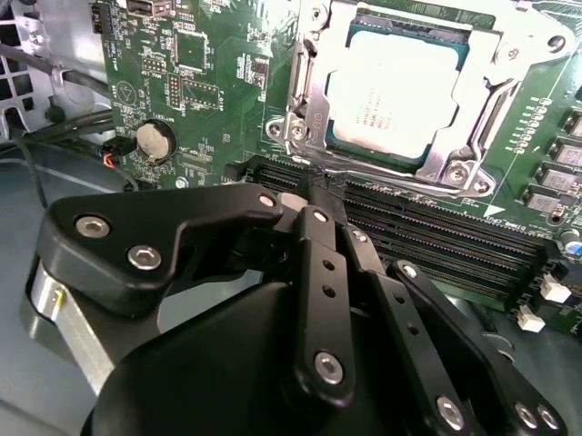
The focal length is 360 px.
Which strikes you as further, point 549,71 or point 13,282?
point 13,282

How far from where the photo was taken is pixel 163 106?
185 millimetres

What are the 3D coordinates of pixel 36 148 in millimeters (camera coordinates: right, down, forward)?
(-173, -46, 245)

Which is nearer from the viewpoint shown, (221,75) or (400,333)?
(400,333)

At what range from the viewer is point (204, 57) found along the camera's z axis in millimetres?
164

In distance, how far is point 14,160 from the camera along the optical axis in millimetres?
233

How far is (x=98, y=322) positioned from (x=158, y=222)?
0.97 inches

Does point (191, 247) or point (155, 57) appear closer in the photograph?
point (191, 247)

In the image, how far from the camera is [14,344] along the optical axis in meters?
0.137

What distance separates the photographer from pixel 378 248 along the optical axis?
183 millimetres

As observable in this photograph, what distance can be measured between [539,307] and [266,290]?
0.435 feet

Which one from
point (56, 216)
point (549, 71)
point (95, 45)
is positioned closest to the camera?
point (56, 216)

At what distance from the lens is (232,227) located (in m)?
0.101

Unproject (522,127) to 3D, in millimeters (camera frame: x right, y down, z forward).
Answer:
(88, -33, 135)

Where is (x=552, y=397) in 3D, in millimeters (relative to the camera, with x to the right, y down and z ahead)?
(109, 75, 148)

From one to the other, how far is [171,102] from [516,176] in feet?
0.529

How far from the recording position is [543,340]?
0.171 metres

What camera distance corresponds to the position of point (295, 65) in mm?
147

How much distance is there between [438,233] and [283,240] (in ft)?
0.297

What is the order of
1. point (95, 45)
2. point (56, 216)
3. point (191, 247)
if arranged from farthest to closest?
point (95, 45), point (191, 247), point (56, 216)

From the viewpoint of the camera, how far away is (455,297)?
0.183m

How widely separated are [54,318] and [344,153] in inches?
4.84

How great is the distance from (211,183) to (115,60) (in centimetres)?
7.7
